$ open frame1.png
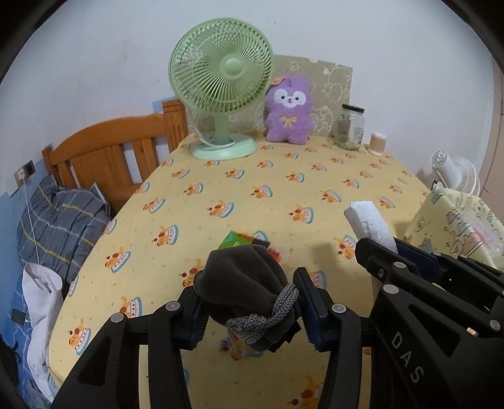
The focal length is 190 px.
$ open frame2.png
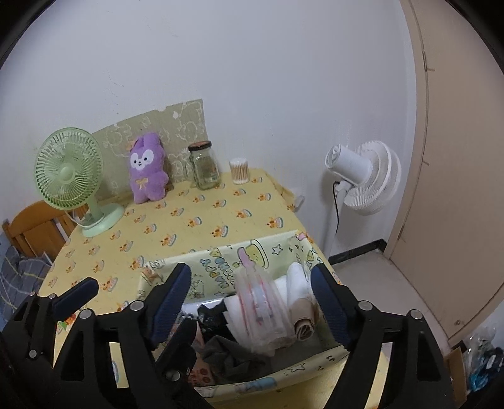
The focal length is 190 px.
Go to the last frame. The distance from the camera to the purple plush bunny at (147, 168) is 52.1 cm.
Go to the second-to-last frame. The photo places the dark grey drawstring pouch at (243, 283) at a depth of 8.2 cm.
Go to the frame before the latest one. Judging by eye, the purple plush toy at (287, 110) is 46.9 cm from the camera.
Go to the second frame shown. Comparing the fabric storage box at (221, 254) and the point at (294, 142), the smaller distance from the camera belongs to the fabric storage box at (221, 254).
